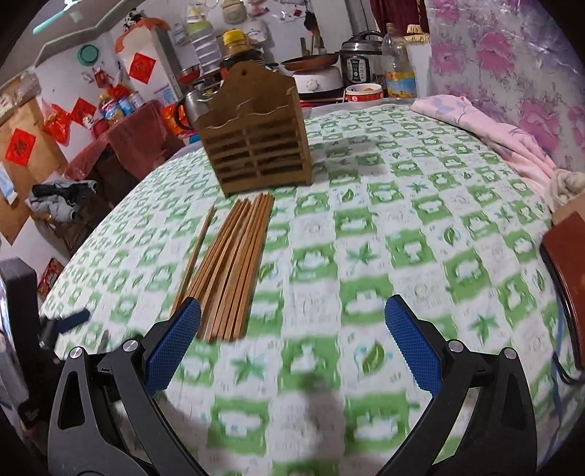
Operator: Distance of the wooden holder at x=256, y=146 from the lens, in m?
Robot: 0.290 meters
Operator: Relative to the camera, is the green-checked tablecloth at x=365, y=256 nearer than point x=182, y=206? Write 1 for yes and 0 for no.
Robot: 1
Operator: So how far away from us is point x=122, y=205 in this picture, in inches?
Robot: 20.2 inches
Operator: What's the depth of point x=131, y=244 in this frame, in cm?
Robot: 32.2 centimeters
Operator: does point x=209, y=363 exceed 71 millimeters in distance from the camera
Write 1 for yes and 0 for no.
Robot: 1
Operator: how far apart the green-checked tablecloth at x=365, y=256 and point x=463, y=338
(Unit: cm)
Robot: 11.5 centimeters
